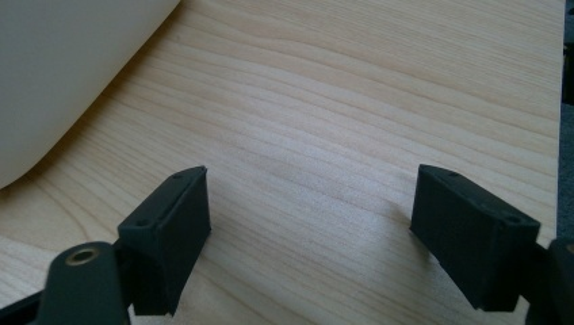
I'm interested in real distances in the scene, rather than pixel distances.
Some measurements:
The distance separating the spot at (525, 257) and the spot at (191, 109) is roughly 5.4 inches.
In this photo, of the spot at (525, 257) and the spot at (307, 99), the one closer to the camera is the spot at (525, 257).
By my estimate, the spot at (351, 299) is 4.2 inches from the camera.
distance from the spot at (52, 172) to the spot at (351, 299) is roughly 5.4 inches
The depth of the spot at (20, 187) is 5.0 inches.
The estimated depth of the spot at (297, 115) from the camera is 5.7 inches.
